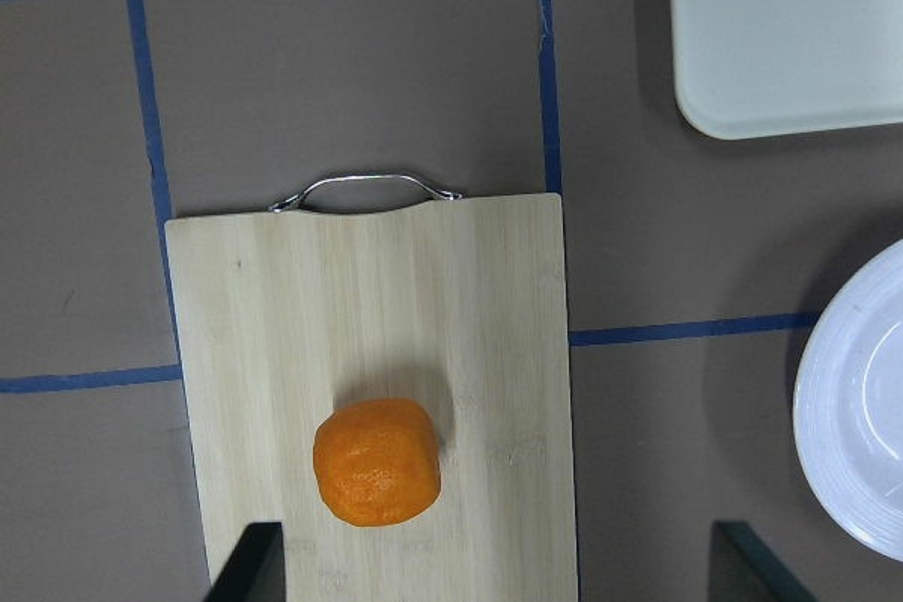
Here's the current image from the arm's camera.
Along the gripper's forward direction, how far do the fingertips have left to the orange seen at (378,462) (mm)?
Still 210 millimeters.
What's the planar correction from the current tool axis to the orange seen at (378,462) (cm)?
Move the gripper 4.6 centimeters to the left and 6.0 centimeters down.
